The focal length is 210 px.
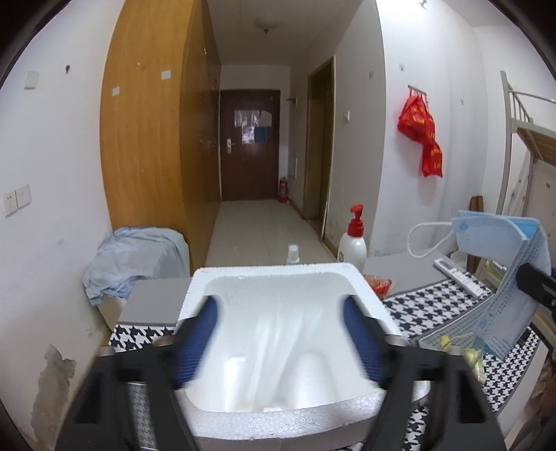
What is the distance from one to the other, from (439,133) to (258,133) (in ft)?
9.481

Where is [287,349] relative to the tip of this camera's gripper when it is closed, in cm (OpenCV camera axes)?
(1.0, 10.6, 12.4)

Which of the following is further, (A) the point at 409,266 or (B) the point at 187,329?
(A) the point at 409,266

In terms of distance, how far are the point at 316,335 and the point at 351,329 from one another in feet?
0.603

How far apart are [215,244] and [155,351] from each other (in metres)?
2.279

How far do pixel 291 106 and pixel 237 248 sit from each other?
2554 mm

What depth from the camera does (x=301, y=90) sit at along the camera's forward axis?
2.509 metres

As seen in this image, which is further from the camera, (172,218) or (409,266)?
(172,218)

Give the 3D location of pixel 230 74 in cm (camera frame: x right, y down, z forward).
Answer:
(-84.8, -285.3, 276.7)

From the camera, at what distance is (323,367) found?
249 mm

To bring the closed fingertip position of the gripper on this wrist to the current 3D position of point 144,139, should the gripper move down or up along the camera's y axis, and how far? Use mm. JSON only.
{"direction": "up", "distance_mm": 643}

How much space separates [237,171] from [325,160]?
184.2 cm

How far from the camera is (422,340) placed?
29.4cm

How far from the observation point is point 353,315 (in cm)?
9.2

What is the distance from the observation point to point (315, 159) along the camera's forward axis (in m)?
2.606

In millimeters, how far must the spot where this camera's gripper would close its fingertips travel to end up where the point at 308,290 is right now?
104

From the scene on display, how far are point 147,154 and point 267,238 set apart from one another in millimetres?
1601

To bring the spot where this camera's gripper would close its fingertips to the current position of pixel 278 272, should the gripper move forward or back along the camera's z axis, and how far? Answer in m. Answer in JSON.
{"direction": "forward", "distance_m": 0.092}

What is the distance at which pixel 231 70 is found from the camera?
2733 millimetres

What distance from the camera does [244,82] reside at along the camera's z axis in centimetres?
287.8

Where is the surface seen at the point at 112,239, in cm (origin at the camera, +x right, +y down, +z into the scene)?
(-108.9, -1.3, 108.4)

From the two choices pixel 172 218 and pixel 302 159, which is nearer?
pixel 172 218

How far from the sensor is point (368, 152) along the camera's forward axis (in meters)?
1.349

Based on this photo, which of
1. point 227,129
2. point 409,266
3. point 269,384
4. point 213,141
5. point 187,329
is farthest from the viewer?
point 227,129

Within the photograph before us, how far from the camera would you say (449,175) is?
1349 millimetres

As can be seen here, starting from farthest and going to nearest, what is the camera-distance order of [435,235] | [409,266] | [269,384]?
1. [435,235]
2. [409,266]
3. [269,384]

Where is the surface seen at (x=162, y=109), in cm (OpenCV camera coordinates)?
(-67.9, -76.4, 93.0)
